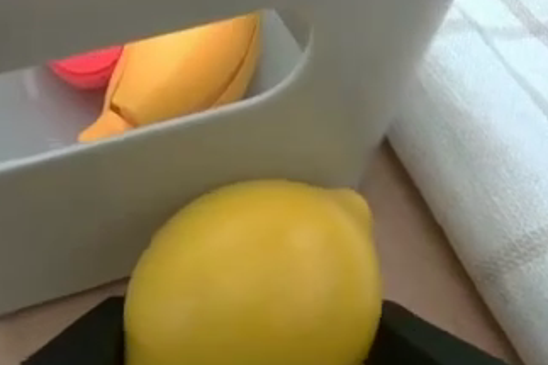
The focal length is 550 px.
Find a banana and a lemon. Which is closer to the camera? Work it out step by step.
Banana: at (184, 70), depth ≈ 12.1 cm
Lemon: at (257, 286), depth ≈ 7.8 cm
Depths: 7.8 < 12.1
Answer: lemon
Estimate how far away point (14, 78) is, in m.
0.162
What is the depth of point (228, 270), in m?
0.079
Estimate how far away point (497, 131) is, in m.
0.125
